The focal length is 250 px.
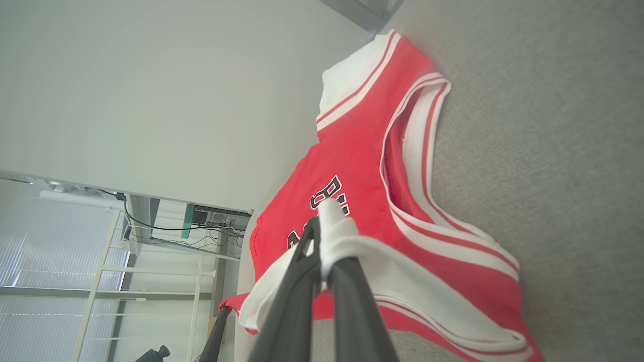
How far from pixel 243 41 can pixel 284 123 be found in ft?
0.813

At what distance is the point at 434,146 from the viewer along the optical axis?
18.1 centimetres

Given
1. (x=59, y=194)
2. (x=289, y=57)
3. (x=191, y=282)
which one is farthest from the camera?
(x=191, y=282)

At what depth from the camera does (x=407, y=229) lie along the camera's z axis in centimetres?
16.6

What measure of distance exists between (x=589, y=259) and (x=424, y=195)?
0.291 feet

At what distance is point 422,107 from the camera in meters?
0.185

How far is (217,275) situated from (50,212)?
133.5 cm

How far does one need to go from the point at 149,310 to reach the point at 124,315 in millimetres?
162

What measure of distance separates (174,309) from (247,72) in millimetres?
2095

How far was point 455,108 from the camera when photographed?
0.173 m

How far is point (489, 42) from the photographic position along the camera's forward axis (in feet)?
0.533

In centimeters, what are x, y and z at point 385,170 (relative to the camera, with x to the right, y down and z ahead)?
(4.9, -2.4, 19.3)

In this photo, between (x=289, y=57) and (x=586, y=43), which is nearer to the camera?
(x=586, y=43)

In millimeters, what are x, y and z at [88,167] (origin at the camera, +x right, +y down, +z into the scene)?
(-740, -109, 767)

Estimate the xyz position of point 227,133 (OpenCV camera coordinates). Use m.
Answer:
(-0.287, -0.208, 0.760)

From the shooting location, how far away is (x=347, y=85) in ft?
0.864

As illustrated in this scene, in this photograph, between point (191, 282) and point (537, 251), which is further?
point (191, 282)

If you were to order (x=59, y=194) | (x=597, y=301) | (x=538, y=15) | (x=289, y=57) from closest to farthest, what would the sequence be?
(x=597, y=301) → (x=538, y=15) → (x=289, y=57) → (x=59, y=194)

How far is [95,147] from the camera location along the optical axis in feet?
2.356

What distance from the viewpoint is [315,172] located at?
305mm

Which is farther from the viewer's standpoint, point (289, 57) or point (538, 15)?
point (289, 57)

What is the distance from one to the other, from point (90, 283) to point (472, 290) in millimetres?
2515

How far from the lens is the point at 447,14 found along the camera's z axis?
200 mm
